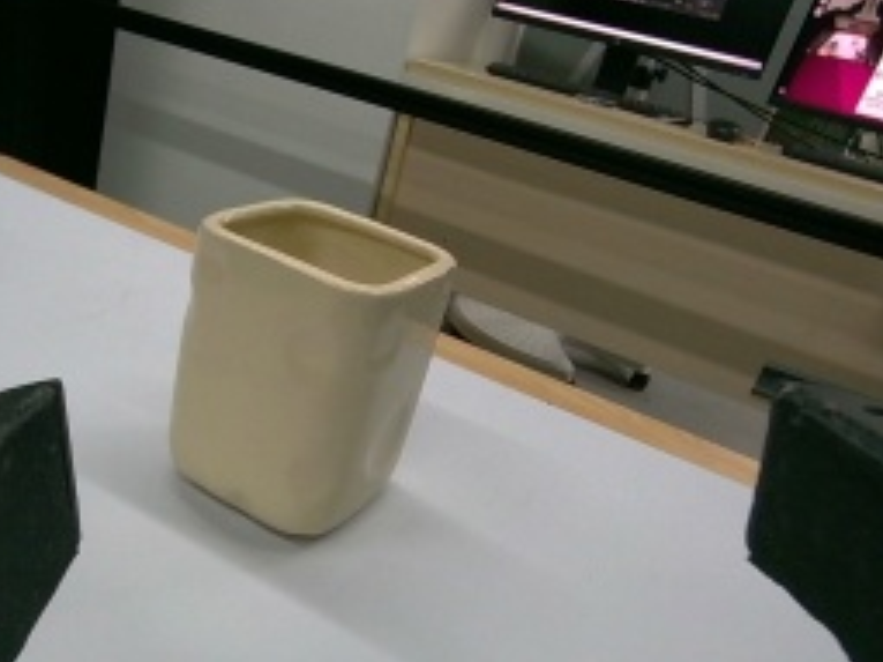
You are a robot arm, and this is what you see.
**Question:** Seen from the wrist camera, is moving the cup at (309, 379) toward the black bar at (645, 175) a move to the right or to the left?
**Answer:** right

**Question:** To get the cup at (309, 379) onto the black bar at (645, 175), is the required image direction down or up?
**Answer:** up

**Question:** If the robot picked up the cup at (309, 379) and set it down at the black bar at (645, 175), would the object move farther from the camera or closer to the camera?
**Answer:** farther

